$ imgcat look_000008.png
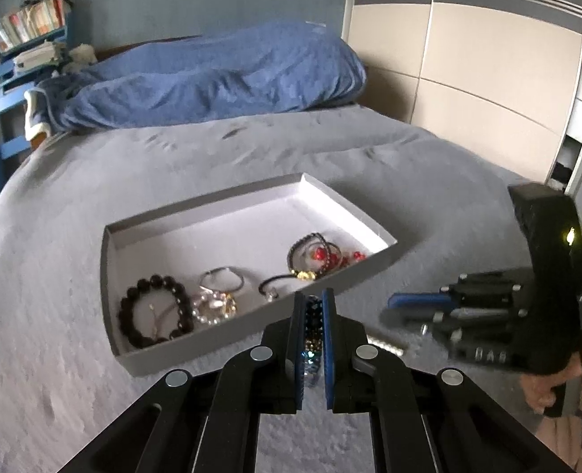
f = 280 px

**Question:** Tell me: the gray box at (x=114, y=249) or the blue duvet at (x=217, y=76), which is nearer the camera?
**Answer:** the gray box

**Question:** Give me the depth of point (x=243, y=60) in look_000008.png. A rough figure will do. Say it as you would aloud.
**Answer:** nine hundred fifty-four millimetres

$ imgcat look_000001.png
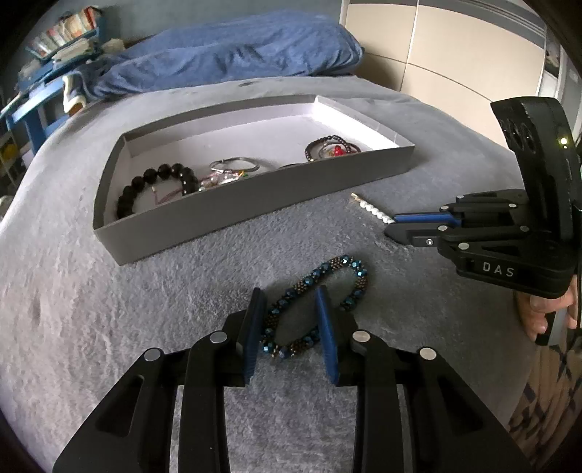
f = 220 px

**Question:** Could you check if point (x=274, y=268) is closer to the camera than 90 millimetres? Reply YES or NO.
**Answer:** NO

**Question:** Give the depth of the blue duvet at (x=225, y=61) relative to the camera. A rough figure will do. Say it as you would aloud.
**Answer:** six hundred eighty millimetres

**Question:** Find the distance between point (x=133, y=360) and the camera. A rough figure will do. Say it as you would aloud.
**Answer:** eighty-four millimetres

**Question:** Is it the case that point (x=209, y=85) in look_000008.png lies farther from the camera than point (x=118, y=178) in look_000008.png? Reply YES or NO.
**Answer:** YES

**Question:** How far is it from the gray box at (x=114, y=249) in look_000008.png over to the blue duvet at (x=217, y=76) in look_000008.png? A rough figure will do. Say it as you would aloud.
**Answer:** eight hundred fifty-seven millimetres

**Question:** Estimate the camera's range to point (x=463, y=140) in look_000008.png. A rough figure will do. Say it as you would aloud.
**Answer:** one thousand one hundred seventy-three millimetres

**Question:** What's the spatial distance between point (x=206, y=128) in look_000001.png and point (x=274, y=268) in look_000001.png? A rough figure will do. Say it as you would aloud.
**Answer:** two hundred twenty-nine millimetres

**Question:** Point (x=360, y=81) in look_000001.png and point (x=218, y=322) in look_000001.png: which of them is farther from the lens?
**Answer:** point (x=360, y=81) in look_000001.png

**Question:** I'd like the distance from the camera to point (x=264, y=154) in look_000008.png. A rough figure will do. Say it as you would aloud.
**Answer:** five hundred seventy millimetres

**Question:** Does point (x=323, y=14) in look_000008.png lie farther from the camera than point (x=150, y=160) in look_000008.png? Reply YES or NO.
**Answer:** YES

